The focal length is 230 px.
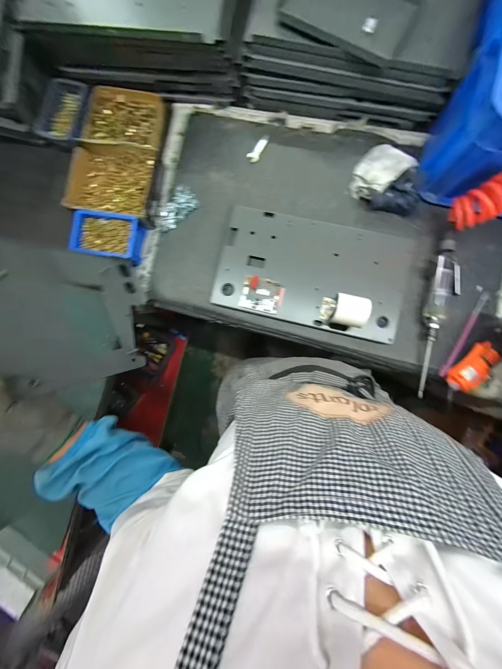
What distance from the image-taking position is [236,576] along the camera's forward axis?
0.148 m

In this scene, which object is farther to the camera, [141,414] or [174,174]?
[141,414]

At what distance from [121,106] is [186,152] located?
18.7 cm

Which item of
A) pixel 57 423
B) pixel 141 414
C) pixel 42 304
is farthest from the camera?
pixel 141 414

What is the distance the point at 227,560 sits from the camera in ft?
0.512

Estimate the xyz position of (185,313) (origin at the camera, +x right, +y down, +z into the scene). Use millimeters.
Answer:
(-158, -52, 562)

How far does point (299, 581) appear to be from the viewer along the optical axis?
0.456 feet

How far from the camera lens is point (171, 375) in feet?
3.518

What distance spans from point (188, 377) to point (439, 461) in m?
1.183

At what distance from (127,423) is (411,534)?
113.1 centimetres

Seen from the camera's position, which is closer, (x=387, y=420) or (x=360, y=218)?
(x=387, y=420)

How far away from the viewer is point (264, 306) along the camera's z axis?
0.525 metres

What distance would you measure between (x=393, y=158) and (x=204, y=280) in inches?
19.63

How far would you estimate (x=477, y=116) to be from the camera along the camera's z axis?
378 mm

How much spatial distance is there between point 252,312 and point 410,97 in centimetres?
57.5

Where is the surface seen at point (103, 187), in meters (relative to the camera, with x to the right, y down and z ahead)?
(-0.370, -0.368, 0.581)

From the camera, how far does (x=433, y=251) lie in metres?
0.514

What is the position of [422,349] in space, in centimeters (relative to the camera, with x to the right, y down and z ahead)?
(38.1, 3.3, 51.5)

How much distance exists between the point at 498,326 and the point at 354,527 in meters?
0.584

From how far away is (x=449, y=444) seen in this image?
0.221m

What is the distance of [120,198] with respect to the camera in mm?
576

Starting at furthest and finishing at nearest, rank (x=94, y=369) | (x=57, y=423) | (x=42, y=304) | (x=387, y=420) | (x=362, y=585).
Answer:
(x=94, y=369) > (x=42, y=304) > (x=57, y=423) > (x=387, y=420) > (x=362, y=585)

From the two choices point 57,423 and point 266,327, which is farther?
point 266,327
